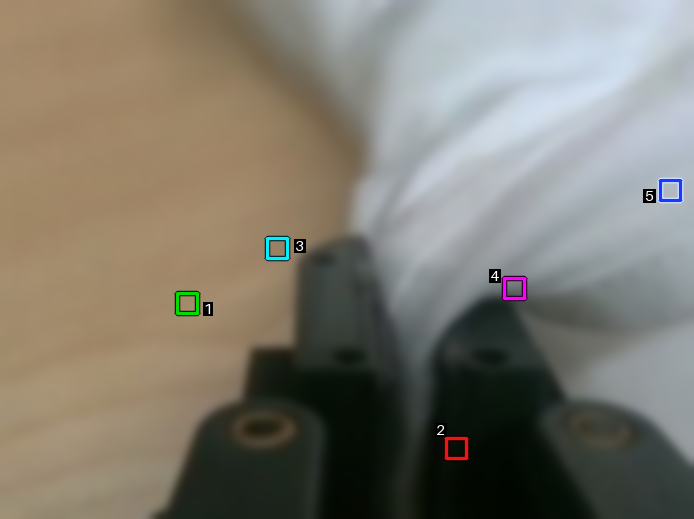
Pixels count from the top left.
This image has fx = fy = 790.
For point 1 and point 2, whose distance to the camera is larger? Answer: point 1
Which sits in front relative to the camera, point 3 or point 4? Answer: point 4
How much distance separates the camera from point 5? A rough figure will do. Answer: 13 cm
